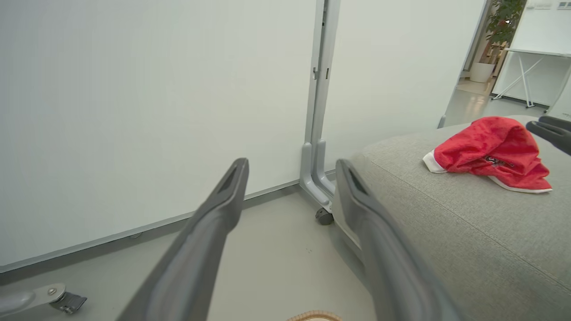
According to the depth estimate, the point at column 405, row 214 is 0.425 m from the camera.
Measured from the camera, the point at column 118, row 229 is 0.579 m away.
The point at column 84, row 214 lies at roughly 0.519 m from the camera.
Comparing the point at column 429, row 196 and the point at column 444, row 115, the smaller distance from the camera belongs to the point at column 429, row 196.
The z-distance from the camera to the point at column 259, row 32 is 0.558 m.
